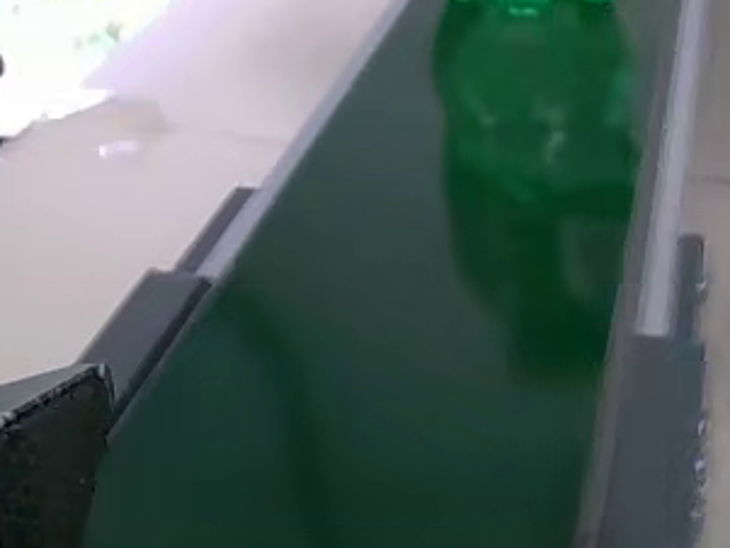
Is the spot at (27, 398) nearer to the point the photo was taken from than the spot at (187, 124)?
yes
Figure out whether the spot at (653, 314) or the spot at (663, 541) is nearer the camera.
the spot at (663, 541)
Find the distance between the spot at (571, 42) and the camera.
0.280 m
